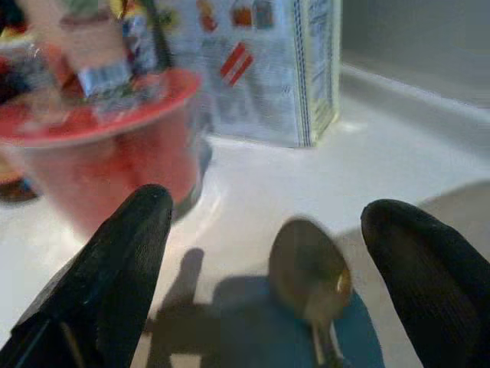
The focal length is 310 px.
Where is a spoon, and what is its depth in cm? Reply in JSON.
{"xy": [310, 280], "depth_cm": 15.8}
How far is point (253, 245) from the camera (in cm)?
19.5
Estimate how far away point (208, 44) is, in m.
0.250
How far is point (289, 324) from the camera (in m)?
0.150
